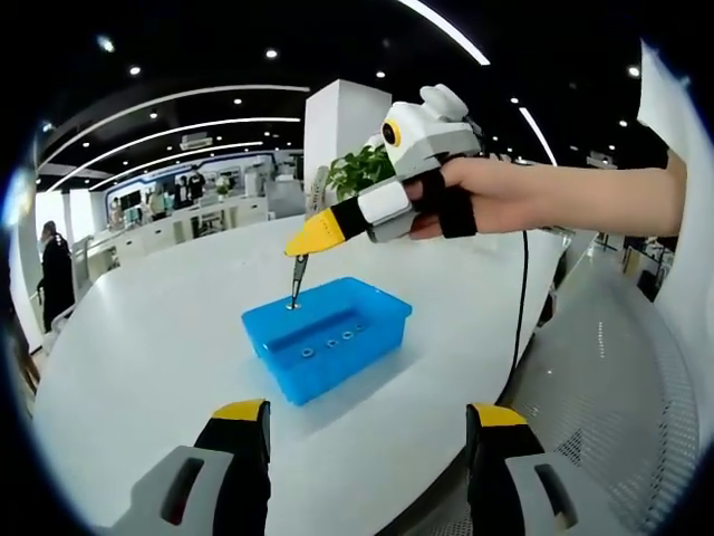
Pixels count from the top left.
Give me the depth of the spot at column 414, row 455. 16.2 cm
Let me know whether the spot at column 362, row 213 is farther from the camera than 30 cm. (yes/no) No
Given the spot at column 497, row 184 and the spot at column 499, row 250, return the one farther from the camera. The spot at column 499, row 250
